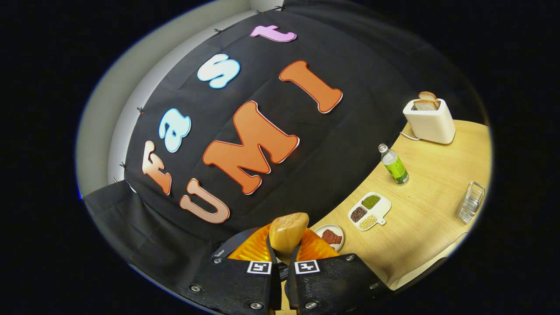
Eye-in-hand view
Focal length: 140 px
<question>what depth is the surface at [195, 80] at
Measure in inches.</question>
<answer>About 19.3 inches from the camera.</answer>
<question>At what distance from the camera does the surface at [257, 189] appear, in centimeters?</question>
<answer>It's roughly 62.8 centimeters from the lens.</answer>
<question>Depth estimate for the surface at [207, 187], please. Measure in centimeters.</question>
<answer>About 62.5 centimeters.</answer>
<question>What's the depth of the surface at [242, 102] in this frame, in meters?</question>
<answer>Its depth is about 0.531 meters.</answer>
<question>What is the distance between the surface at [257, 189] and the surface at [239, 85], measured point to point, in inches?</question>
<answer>Around 21.5 inches, point to point.</answer>
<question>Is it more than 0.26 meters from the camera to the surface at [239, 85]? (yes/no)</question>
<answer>Yes.</answer>
